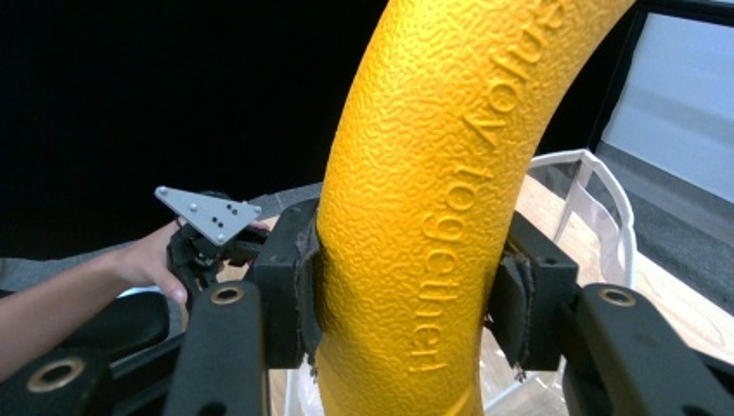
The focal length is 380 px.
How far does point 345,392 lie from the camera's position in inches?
3.34

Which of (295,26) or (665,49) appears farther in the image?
(665,49)

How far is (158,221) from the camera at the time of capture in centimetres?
135.5

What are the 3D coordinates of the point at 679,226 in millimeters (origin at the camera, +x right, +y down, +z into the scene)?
(1157, 69, 1380)

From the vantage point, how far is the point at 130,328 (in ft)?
1.592

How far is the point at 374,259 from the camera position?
7.3 cm

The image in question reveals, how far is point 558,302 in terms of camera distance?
7.3cm

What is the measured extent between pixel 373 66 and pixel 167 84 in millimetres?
1187

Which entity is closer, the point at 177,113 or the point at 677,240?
the point at 177,113

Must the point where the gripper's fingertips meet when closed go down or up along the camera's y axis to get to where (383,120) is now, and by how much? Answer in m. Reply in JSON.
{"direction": "up", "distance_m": 0.022}

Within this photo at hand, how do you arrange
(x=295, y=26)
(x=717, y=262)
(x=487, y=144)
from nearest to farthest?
(x=487, y=144), (x=295, y=26), (x=717, y=262)

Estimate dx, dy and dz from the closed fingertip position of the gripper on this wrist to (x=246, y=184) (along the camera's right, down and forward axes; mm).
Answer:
(-431, -87, 1214)

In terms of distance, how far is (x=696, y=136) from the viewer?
4.636ft

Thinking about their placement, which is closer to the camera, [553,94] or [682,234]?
[553,94]

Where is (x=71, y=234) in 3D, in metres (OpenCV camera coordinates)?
(-1.020, 0.095, 1.293)

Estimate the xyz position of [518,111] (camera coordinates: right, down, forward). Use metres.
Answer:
(0.027, -0.017, 0.066)

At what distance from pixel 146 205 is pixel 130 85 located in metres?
0.432

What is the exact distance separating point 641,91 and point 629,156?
0.304 m

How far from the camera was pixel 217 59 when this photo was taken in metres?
1.057

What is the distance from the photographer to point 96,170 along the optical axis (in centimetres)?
116.8

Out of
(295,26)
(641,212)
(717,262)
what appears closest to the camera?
(295,26)

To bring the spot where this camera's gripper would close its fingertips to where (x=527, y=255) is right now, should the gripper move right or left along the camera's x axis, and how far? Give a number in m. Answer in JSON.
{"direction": "right", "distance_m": 0.024}

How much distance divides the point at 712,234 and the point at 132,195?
2.026 m

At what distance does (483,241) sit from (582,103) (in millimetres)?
1550

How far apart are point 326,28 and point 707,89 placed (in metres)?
1.356

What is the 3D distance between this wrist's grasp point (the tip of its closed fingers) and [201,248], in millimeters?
297

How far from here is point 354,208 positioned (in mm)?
74
